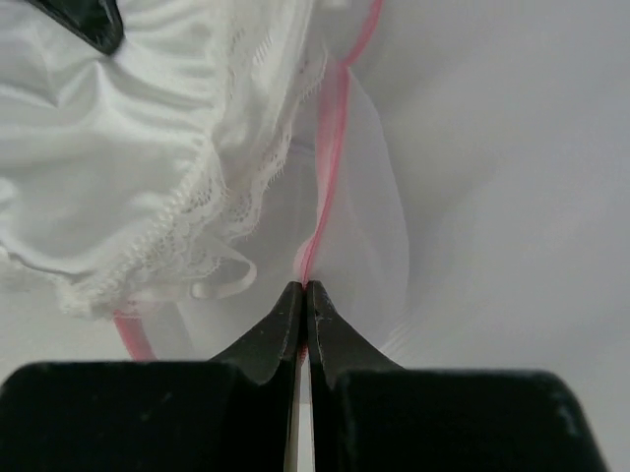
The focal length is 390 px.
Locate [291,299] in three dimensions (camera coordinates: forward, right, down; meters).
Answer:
(0.122, -0.007, 0.019)

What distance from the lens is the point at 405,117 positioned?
0.23 metres

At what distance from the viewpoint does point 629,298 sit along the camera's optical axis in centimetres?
24.0

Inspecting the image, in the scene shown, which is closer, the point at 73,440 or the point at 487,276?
the point at 73,440

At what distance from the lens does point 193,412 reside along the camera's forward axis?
0.104ft

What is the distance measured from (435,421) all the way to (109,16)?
174mm

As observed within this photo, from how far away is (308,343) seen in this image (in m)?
0.09

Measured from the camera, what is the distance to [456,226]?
23.6 cm

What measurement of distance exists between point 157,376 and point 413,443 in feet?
0.07

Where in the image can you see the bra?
(167, 147)

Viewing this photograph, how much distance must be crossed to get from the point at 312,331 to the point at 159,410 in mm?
68

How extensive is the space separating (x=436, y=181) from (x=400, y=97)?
0.176 feet

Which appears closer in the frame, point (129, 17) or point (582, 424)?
point (582, 424)

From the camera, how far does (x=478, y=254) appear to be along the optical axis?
0.782 ft

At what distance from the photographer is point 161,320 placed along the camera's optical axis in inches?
8.68

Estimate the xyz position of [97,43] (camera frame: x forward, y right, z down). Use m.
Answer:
(0.149, -0.085, -0.076)

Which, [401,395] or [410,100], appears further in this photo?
[410,100]

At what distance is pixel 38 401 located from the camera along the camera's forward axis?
0.03 m
